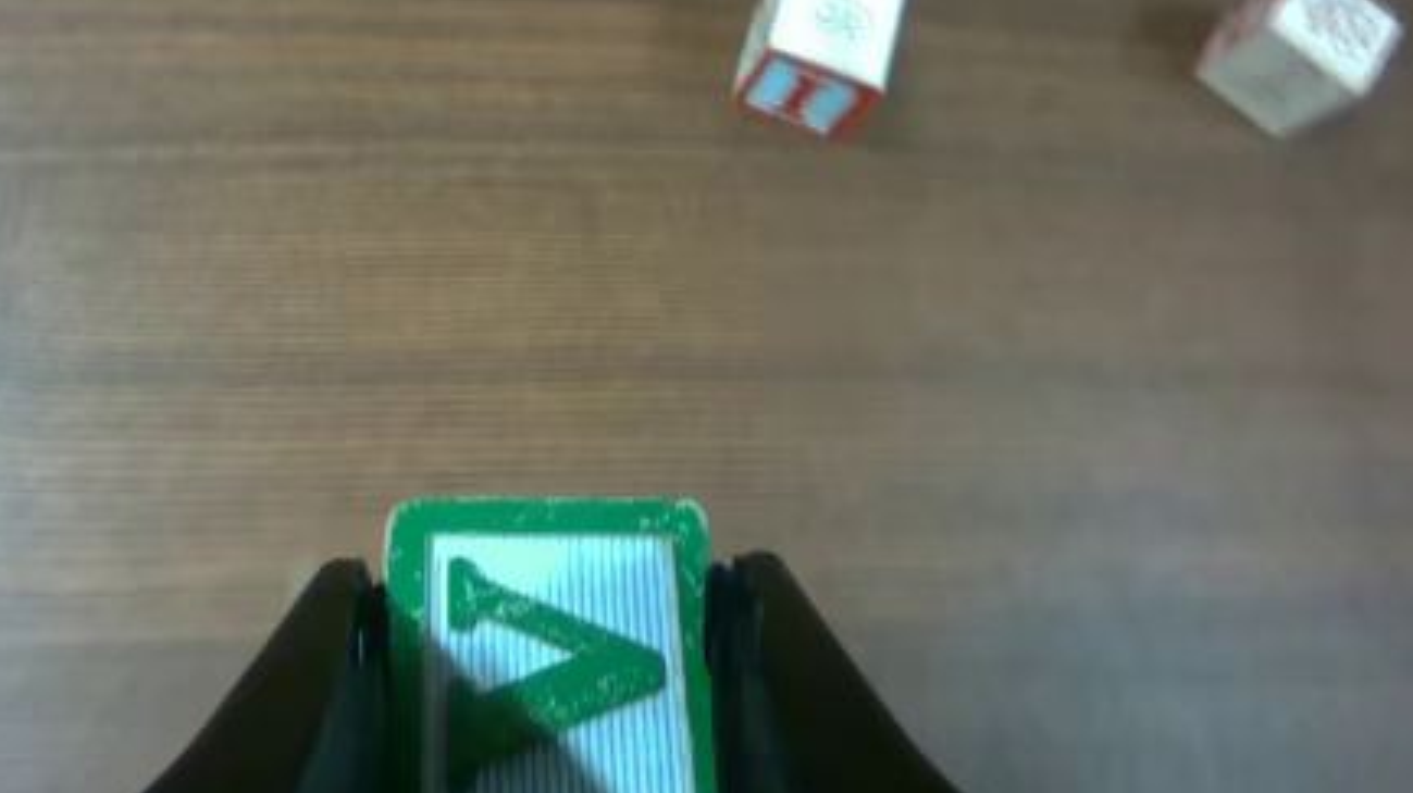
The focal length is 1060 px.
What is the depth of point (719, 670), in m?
0.09
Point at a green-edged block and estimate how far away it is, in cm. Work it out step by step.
Position in the image: (549, 735)
Edge pixels: (396, 665), (703, 665)
Span in pixels = 703 - 396 = 307 px
Real span ≈ 2.5 cm
Depth = focal length * real span / span in pixels = 1060 * 2.5 / 307 = 8.6 cm
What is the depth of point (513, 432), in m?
0.24
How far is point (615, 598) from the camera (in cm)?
8.7
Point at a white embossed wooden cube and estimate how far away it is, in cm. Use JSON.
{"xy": [820, 47], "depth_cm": 25.0}
